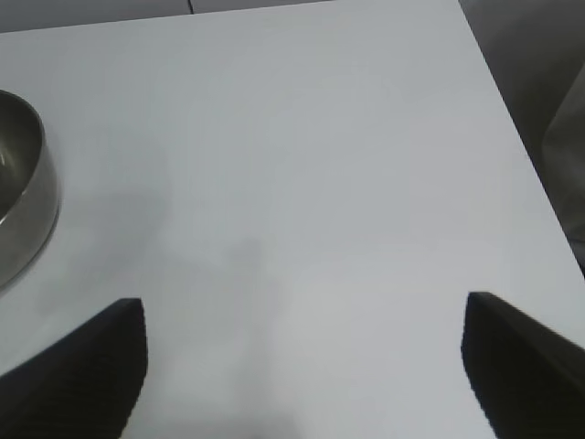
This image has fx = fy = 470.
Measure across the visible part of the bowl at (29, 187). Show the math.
Physical size ≈ 13.3 cm
Edge pixels: (29, 105), (29, 262)
Apparent size = 262 - 105 = 157 px
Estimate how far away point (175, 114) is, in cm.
48.0
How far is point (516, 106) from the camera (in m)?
0.745
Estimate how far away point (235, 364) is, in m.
0.318
